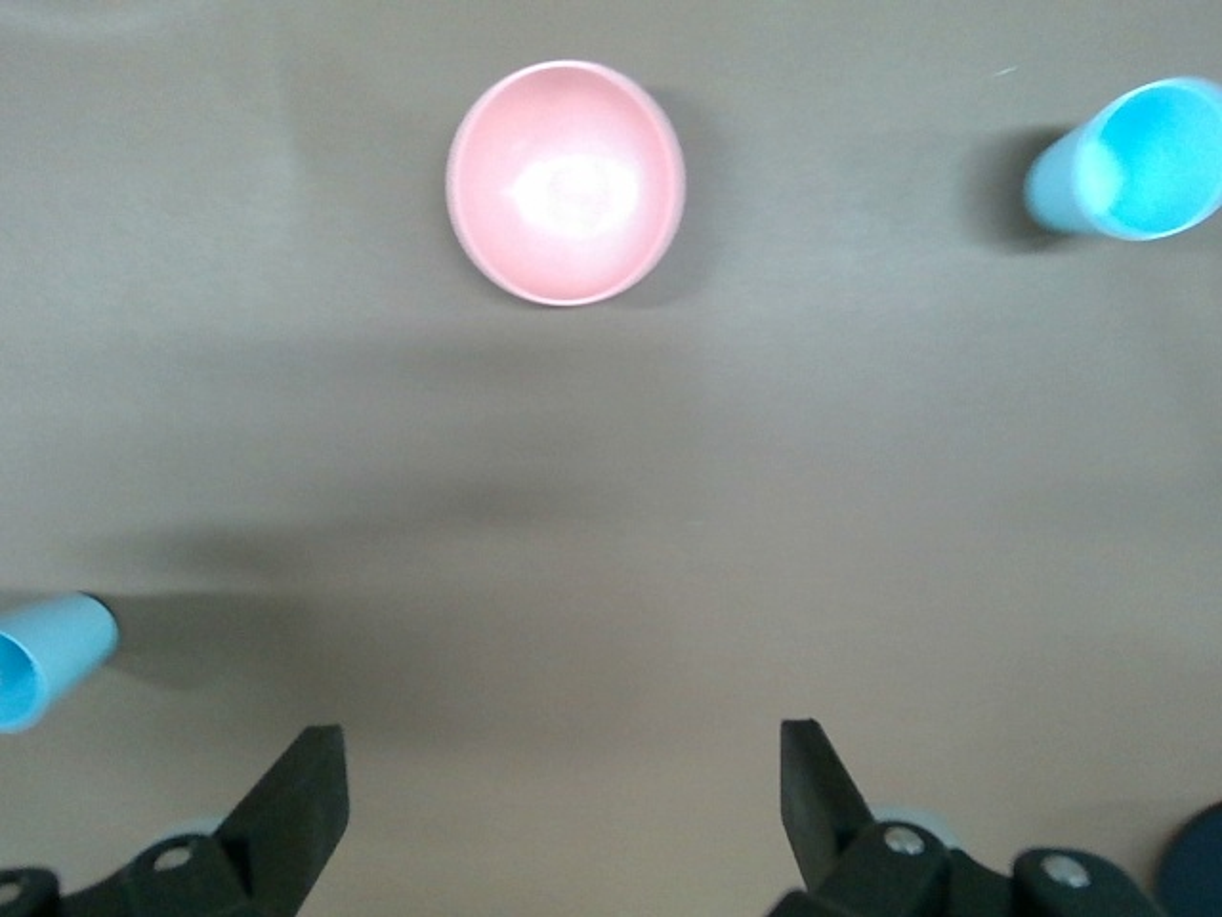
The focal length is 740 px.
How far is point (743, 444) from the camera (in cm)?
50.5
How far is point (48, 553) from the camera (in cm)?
56.5
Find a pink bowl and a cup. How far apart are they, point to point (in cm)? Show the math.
Pink bowl: pixel (566, 157), depth ≈ 46.0 cm
Cup: pixel (1135, 172), depth ≈ 43.7 cm
Offset in the image plane ≈ 34.2 cm
Depth offset = 46.0 - 43.7 = 2.3 cm
Distance = sqrt(offset in the image plane^2 + depth offset^2) = sqrt(34.2^2 + 2.3^2) = 34.3 cm
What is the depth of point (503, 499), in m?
0.528
